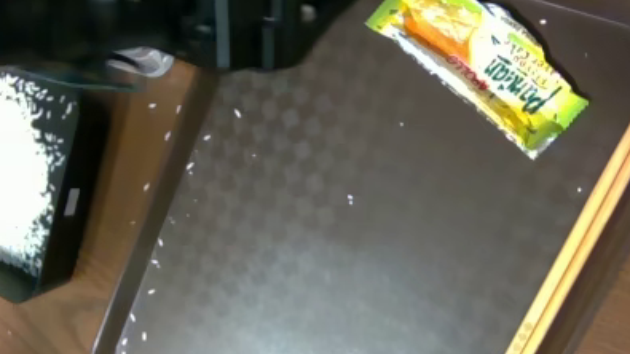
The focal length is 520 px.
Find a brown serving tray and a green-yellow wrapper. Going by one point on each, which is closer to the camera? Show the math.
Brown serving tray: pixel (356, 228), depth ≈ 35.3 cm
Green-yellow wrapper: pixel (455, 32), depth ≈ 31.8 cm
Comparison: 31.8 < 35.3
Answer: green-yellow wrapper
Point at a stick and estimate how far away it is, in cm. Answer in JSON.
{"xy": [586, 217], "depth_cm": 30.1}
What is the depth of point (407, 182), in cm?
33.9
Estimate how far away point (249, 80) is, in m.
0.38
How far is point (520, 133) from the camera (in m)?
0.31
